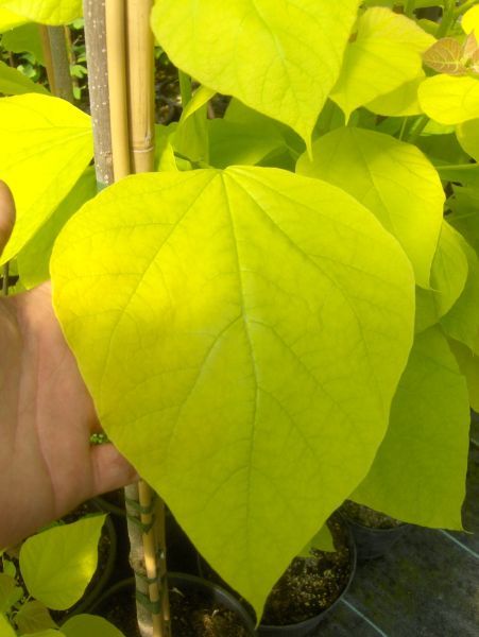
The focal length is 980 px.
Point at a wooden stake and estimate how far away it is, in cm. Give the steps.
Pixel: (56, 62)
Edge pixels: (50, 27), (65, 99)
Size in pixels = sqrt((65 - 50)^2 + (99 - 27)^2) = 74 px
Actual size: about 5.7 cm
Distance from the camera = focal length * actual size / size in pixels = 980 * 5.7 / 74 = 75.5 cm
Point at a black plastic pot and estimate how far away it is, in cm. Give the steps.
Pixel: (374, 538)
Edge pixels: (353, 536), (407, 532)
Size in pixels = sqrt((407 - 353)^2 + (536 - 532)^2) = 54 px
Actual size: about 6.5 cm
Distance from the camera = focal length * actual size / size in pixels = 980 * 6.5 / 54 = 118.0 cm
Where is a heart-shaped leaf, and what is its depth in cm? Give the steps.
Pixel: (239, 349)
Edge pixels: (188, 174), (296, 553)
Size in pixels = sqrt((296 - 188)^2 + (553 - 174)^2) = 394 px
Actual size: about 19.5 cm
Distance from the camera = focal length * actual size / size in pixels = 980 * 19.5 / 394 = 48.5 cm
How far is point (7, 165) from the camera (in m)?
0.583
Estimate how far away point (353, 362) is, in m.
0.490
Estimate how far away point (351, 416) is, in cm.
48.2
